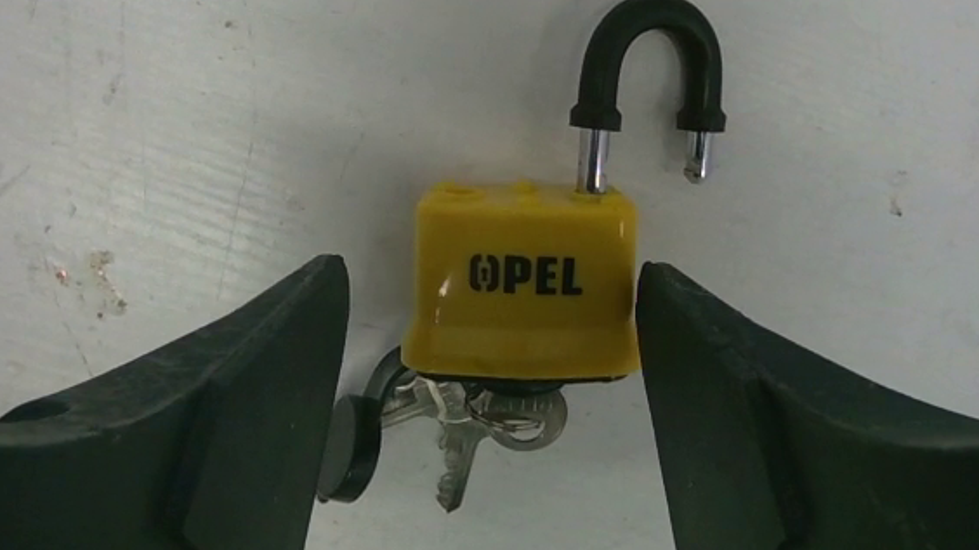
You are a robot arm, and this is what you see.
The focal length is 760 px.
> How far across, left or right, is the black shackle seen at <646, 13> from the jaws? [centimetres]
Roughly 3.2 centimetres to the right.
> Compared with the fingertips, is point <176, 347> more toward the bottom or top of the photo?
Point <176, 347> is closer to the bottom edge than the fingertips.
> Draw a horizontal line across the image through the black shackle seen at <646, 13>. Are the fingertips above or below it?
The fingertips appear below the black shackle seen at <646, 13> in the image.
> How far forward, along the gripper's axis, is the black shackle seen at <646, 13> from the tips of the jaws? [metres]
0.041 metres along the approach axis.
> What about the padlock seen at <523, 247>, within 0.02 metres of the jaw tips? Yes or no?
yes
